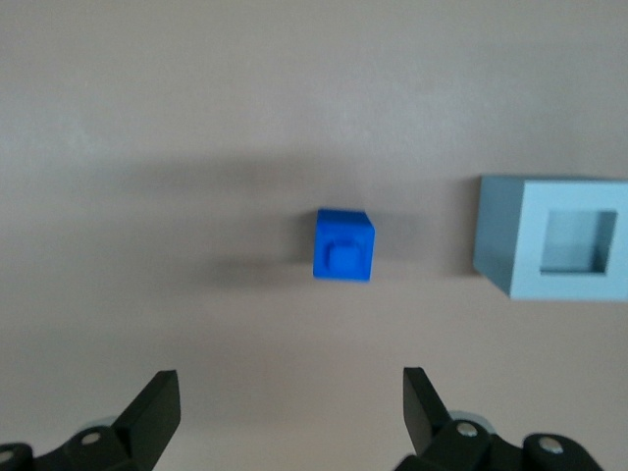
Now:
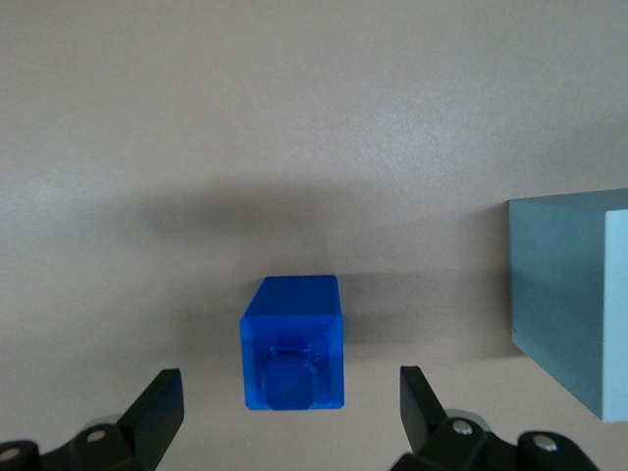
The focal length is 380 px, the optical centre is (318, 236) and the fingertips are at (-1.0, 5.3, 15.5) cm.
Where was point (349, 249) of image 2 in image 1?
[376, 196]
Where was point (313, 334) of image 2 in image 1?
[359, 235]
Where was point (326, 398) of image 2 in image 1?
[362, 271]
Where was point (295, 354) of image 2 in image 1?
[347, 246]
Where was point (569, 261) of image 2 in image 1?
[506, 211]
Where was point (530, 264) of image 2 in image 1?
[487, 215]
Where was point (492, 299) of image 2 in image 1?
[463, 236]
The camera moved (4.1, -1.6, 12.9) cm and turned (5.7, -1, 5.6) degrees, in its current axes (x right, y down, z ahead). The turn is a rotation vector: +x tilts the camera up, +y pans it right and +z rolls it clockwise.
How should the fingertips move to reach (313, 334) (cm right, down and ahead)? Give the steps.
Match in image 1: (359, 235)
Lens distortion: small
With the camera's turn undone = (359, 235) rotated by (-5.7, 1, -5.6) degrees = (367, 269)
Disparity in y = 269 - 334 = -65 px
Pixels from centre = 269 - 236 = 33 px
Depth = (focal length * move down - pixels from centre * move ahead) / disparity = (380 * (-1.6) - 33 * 12.9) / (-65) = (-608 - 425.7) / (-65) = -1033.7 / (-65) = 15.9 cm
Right of the camera = (x - centre x) * depth / focal length = (313 - 318) * 15.9 / 380 = -0.2 cm
Down from the camera = (y - centre y) * depth / focal length = (334 - 236) * 15.9 / 380 = 4.1 cm
Offset = (right, down, depth) - fingertips = (-0.2, 4.1, 15.9) - (-1.0, 5.3, 15.5) = (0.8, -1.2, 0.4) cm
Would closing now pinch that exact spot? maybe
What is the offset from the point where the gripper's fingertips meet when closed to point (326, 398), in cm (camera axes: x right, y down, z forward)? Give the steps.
Match in image 1: (362, 271)
Lens distortion: small
With the camera's turn undone = (362, 271) rotated by (-5.7, 1, -5.6) degrees = (375, 305)
Disparity in y = 305 - 398 = -93 px
Pixels from centre = 305 - 236 = 69 px
Depth = (focal length * move down - pixels from centre * move ahead) / disparity = (380 * (-1.6) - 69 * 12.9) / (-93) = (-608 - 890.1) / (-93) = -1498.1 / (-93) = 16.1 cm
Right of the camera = (x - centre x) * depth / focal length = (326 - 318) * 16.1 / 380 = 0.3 cm
Down from the camera = (y - centre y) * depth / focal length = (398 - 236) * 16.1 / 380 = 6.9 cm
Offset = (right, down, depth) - fingertips = (0.3, 6.9, 16.1) - (-1.0, 5.3, 15.5) = (1.3, 1.6, 0.6) cm
Would closing now pinch that exact spot? maybe
